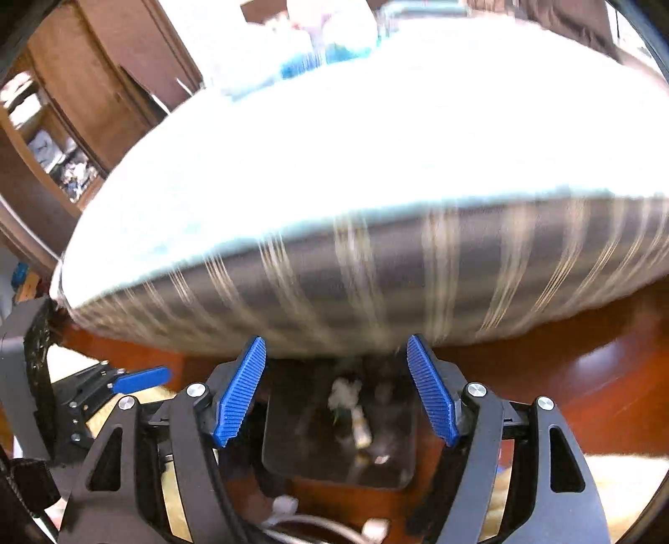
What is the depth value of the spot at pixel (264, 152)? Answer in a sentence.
In camera coordinates, the spot at pixel (264, 152) has a depth of 108 mm.

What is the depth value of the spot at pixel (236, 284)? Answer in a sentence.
In camera coordinates, the spot at pixel (236, 284) has a depth of 134 mm.

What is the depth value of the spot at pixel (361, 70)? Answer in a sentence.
In camera coordinates, the spot at pixel (361, 70) has a depth of 123 mm.

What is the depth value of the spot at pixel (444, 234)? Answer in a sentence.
In camera coordinates, the spot at pixel (444, 234) has a depth of 99 mm.

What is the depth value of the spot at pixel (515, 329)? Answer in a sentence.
In camera coordinates, the spot at pixel (515, 329) has a depth of 157 mm.

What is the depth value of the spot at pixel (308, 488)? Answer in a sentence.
In camera coordinates, the spot at pixel (308, 488) has a depth of 326 mm.

